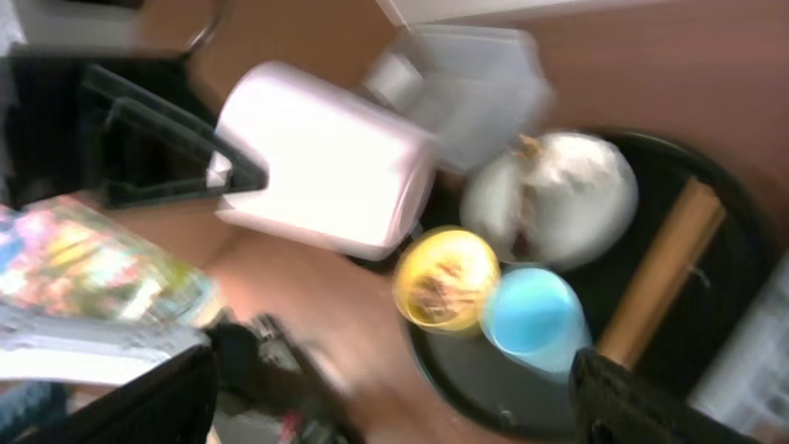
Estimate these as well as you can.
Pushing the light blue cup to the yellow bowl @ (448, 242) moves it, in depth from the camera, farther
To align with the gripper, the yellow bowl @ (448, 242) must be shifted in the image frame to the left.
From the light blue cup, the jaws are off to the left as seen in the photo.
